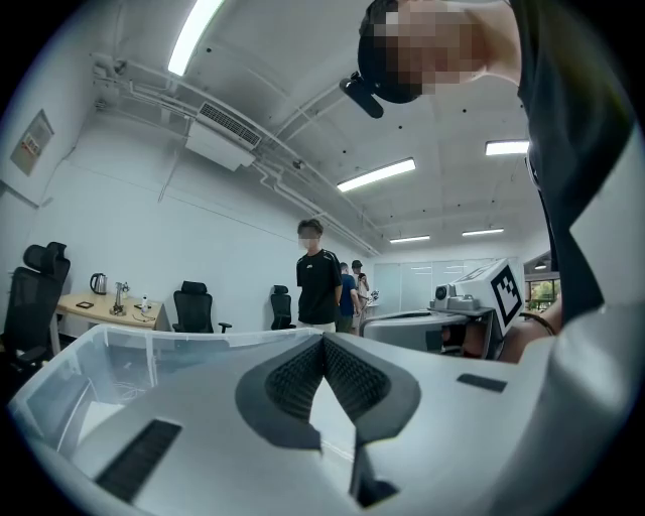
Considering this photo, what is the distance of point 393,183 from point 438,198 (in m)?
1.542

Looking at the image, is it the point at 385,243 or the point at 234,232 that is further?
the point at 385,243

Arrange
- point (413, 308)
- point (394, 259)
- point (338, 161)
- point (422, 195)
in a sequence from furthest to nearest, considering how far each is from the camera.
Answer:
1. point (394, 259)
2. point (413, 308)
3. point (422, 195)
4. point (338, 161)

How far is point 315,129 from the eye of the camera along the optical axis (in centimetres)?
209.3

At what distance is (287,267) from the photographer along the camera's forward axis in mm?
3115

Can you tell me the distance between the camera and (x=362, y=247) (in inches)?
211.50

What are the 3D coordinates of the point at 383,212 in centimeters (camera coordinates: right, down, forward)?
(203.7, -153.4, 479.3)

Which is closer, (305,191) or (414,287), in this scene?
(305,191)

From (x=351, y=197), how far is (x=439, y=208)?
2.887 metres

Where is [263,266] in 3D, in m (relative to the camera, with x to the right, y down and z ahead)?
(-1.089, 0.164, 2.688)

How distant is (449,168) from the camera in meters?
2.445

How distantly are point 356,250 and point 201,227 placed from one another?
15.534 feet

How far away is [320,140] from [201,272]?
292.8 centimetres

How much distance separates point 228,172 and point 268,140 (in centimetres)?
91.1

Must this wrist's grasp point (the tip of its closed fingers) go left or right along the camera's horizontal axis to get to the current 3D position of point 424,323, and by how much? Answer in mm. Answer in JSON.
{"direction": "right", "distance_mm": 92}

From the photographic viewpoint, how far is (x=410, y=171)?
282.3 centimetres

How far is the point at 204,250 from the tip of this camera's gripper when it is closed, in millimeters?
2534

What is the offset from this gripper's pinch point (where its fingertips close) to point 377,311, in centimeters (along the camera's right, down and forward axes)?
(207.4, 201.9, 532.2)

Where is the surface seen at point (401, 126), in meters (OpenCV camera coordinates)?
(1.280, -2.137, 1.847)

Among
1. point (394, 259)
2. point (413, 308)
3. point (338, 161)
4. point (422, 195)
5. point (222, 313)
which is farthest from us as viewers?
point (394, 259)

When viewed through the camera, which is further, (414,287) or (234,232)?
(414,287)

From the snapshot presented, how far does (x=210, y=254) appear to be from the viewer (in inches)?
78.34

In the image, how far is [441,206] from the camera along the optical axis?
151.24 inches

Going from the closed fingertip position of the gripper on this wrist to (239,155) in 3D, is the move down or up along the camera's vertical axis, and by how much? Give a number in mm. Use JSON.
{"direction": "up", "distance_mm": 1525}

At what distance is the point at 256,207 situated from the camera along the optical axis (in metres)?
2.651

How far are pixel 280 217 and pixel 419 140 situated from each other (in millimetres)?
3060

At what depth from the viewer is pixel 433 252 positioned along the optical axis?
4.896 m
